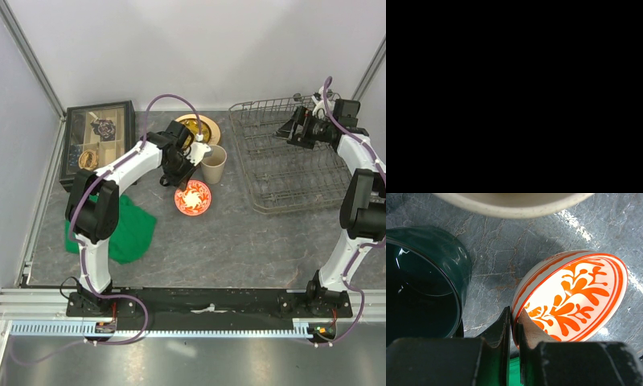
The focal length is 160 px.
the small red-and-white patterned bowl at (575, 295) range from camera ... 181mm
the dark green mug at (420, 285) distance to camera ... 180mm
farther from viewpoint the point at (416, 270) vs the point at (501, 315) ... The point at (416, 270)
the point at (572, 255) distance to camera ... 114mm
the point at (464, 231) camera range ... 165mm
